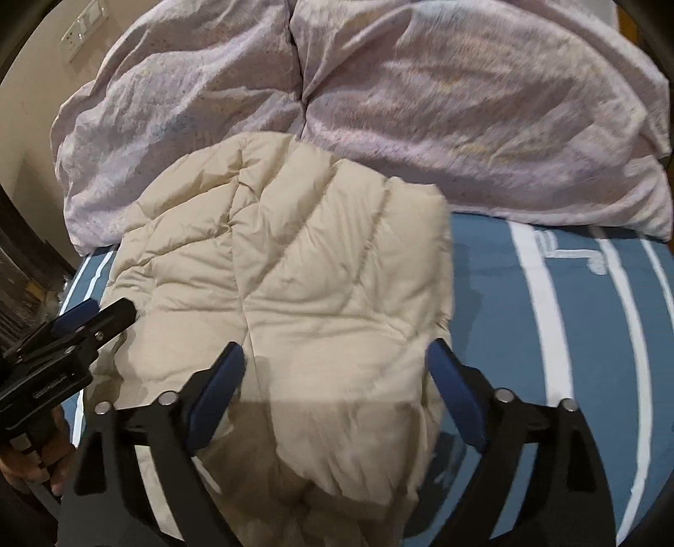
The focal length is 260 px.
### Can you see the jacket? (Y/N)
Y

